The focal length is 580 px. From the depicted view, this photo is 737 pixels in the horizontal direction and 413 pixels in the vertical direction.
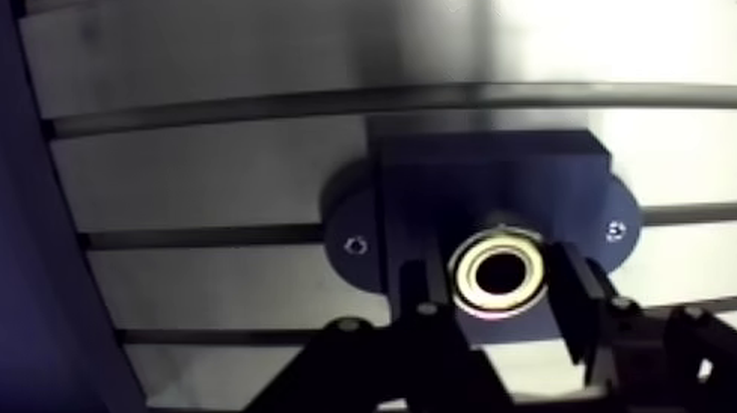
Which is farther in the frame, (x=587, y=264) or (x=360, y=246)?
(x=360, y=246)

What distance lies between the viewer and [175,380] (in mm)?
254

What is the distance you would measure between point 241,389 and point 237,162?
0.113 meters

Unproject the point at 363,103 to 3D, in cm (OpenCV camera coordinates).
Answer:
(-0.2, -3.6, 19.9)

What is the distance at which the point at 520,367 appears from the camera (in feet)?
0.804

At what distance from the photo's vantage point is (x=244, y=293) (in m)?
0.230

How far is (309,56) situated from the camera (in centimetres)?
18.6

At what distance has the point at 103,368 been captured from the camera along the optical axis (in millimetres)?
223

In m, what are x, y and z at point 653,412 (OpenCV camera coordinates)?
(0.049, 0.036, 0.086)

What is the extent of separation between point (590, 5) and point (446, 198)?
0.082 m

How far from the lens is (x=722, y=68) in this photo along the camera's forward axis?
0.181 meters

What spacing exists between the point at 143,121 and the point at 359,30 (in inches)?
3.44

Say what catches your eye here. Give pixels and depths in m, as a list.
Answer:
- housing (493, 184): 0.179 m
- bearing (501, 270): 0.176 m

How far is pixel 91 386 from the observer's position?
0.250m

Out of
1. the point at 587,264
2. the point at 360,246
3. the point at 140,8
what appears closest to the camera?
the point at 587,264

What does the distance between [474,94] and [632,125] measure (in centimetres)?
6.0

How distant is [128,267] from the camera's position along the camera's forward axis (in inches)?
8.94

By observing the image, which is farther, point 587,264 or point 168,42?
point 168,42
